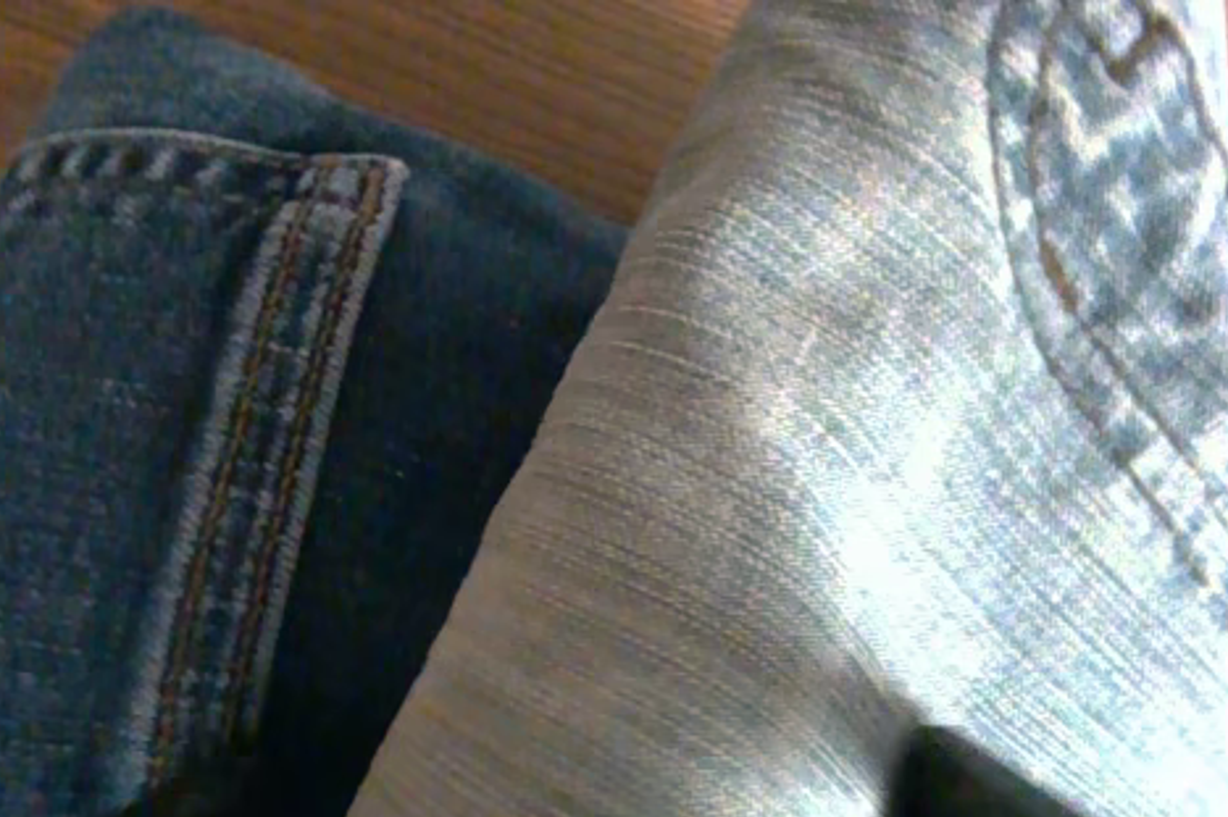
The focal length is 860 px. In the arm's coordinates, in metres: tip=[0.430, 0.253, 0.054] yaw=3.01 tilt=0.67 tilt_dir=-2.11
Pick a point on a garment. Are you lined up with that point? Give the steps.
Garment: at (253, 329)
Where the gripper would land, going straight down: (586, 776)
Error right in the image ≈ -0.039 m
Error up in the image ≈ 0.051 m
Image right, in the arm's axes = (cos(yaw), sin(yaw)) = (cos(3.01), sin(3.01)) = (-0.991, 0.131)
Image up, in the arm's axes = (-sin(yaw), cos(yaw)) = (-0.131, -0.991)
Move = error right × image right + error up × image up = -0.039 × (-0.991, 0.131) + 0.051 × (-0.131, -0.991) = (0.032, -0.056) m
Goal = tip + move = (0.430, 0.253) + (0.032, -0.056) = (0.462, 0.197) m
Length of the move = √(0.032² + (-0.056)²) = 0.064 m
Lined up (within 0.02 m)? 0.064 ≥ 0.02, so no
